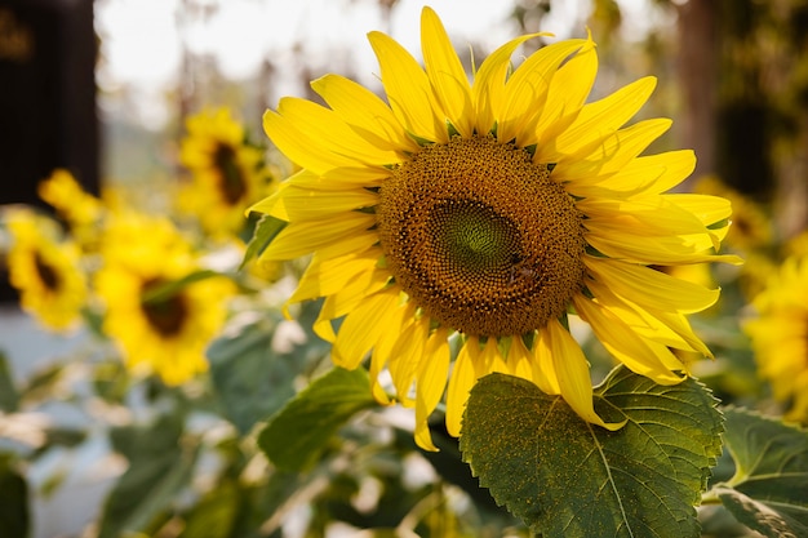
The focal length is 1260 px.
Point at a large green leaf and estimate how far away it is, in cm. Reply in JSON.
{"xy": [315, 418], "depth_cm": 53.5}
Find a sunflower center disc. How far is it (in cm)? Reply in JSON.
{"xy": [482, 238], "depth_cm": 50.4}
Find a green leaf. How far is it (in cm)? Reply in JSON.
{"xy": [261, 368], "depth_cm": 68.5}
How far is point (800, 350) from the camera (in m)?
0.803
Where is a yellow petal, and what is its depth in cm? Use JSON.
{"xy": [651, 287], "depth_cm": 46.6}
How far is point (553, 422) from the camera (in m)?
0.457
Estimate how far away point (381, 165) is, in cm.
50.1
